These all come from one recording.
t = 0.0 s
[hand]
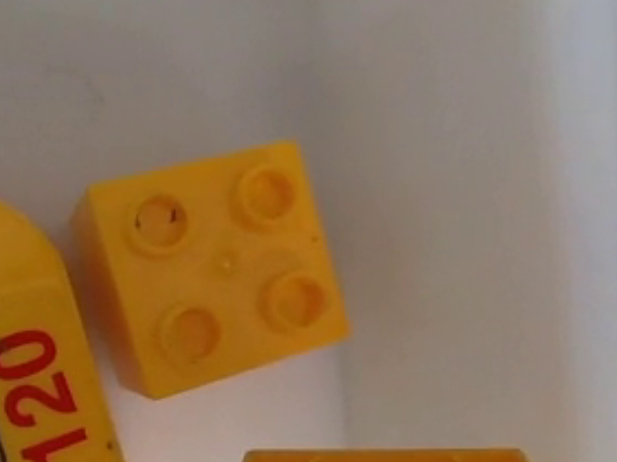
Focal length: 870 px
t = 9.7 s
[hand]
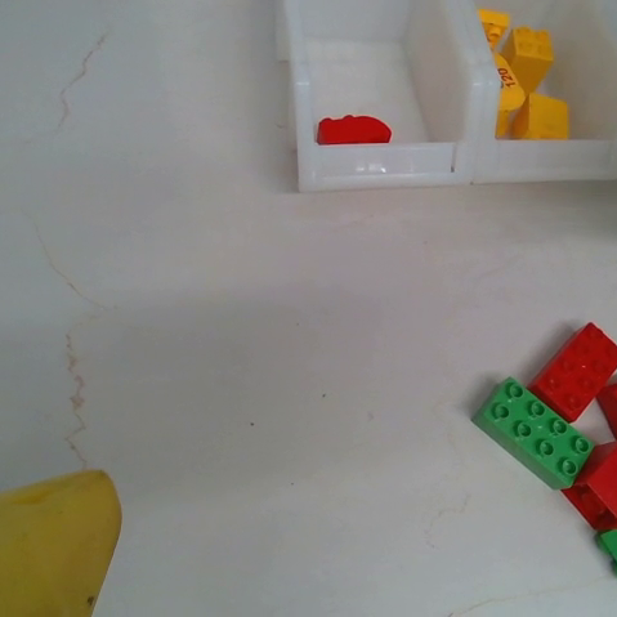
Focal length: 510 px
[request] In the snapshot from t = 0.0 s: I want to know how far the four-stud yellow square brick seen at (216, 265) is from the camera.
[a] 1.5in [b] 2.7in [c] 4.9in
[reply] [c]
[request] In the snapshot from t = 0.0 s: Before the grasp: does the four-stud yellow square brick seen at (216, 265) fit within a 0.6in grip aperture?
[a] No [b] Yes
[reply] [a]
